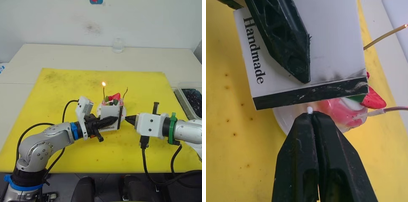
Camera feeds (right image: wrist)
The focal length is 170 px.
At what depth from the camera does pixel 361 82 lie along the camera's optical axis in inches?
4.07

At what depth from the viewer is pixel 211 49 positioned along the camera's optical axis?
0.172 m

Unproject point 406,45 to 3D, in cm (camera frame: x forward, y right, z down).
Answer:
(61.1, 36.0, -20.1)

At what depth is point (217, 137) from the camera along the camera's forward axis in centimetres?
14.6

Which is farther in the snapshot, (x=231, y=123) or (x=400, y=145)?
(x=400, y=145)

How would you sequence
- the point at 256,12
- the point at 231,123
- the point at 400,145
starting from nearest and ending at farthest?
the point at 256,12
the point at 231,123
the point at 400,145

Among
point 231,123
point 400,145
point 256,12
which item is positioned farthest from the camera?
point 400,145

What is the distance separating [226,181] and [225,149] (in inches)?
1.08

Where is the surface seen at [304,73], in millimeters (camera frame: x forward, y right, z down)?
(104, -2, -17)

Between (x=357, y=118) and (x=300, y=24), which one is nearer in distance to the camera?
(x=300, y=24)

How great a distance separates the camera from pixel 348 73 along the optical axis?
10.3 centimetres

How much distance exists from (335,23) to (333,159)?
0.077 m

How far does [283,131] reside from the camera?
0.192 m

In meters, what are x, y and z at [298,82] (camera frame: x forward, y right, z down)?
(0.109, -0.006, -0.012)

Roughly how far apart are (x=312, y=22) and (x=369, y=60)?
349 millimetres

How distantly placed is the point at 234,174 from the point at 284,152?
10.7cm

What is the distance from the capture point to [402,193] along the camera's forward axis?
0.296m

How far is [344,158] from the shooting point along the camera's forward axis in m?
0.064

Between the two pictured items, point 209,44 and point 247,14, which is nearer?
point 247,14

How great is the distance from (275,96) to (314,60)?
3.5 cm

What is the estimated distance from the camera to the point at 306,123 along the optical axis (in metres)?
0.083

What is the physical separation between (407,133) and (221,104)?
0.413 meters

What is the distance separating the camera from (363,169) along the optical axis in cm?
6.4
